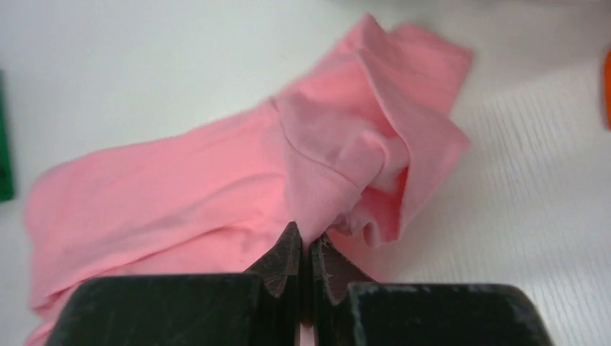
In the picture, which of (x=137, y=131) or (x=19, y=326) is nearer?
(x=137, y=131)

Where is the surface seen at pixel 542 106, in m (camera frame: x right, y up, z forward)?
(0.131, 0.040, 0.174)

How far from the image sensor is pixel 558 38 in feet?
0.560

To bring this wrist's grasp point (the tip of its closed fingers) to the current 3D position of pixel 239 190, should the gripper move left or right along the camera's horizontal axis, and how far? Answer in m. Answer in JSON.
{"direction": "left", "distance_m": 0.055}

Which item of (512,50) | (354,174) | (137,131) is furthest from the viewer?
(137,131)

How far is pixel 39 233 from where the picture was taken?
1.196 ft

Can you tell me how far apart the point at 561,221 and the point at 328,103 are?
150 millimetres

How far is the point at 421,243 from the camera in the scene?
20.4 cm

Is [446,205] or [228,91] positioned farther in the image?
[228,91]

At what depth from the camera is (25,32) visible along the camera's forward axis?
395 mm

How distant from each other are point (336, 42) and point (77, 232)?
33.2cm

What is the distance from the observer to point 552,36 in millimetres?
172

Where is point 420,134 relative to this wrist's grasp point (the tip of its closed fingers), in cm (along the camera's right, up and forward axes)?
(6.2, 5.0, 2.5)

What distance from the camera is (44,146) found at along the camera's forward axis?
38.5 centimetres

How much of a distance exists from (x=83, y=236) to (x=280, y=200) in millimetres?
243

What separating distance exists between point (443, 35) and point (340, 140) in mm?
97

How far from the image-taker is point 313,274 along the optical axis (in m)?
0.085

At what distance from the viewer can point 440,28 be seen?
7.68 inches

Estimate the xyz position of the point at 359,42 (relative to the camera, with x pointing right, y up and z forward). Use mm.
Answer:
(30, 83, 192)

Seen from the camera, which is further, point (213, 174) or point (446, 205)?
point (213, 174)

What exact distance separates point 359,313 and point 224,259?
240 millimetres

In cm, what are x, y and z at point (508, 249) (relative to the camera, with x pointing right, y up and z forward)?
(11.7, -4.2, 18.3)

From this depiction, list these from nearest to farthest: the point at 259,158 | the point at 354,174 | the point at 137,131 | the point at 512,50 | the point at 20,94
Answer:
the point at 354,174
the point at 512,50
the point at 259,158
the point at 137,131
the point at 20,94

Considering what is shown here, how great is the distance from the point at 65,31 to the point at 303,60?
318mm

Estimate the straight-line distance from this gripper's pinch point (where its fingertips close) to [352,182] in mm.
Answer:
34

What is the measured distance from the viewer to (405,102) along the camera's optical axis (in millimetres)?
182

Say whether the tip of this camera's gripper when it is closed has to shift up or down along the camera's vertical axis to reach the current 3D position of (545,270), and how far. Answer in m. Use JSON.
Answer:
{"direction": "down", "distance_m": 0.027}
